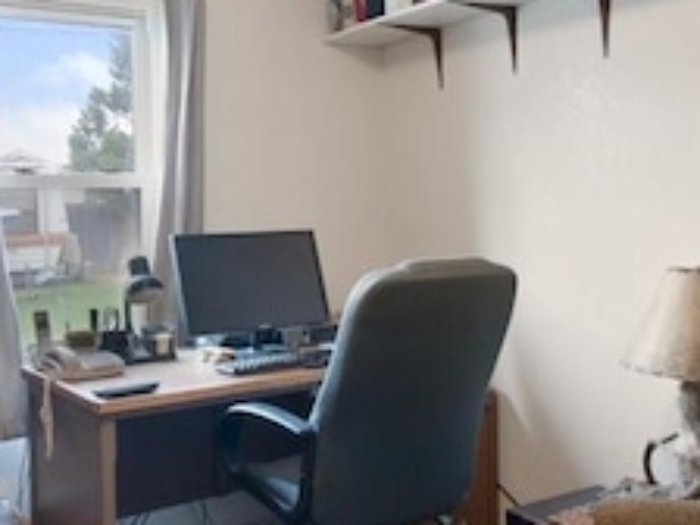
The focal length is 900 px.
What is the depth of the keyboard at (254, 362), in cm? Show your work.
Endpoints: (215, 369), (302, 356)
Real size ≈ 26.4 cm
Size in pixels = √((302 - 215)² + (369 - 356)²) = 88 px
Depth = focal length · real size / size in pixels = 900 · 26.4 / 88 = 270.0 cm
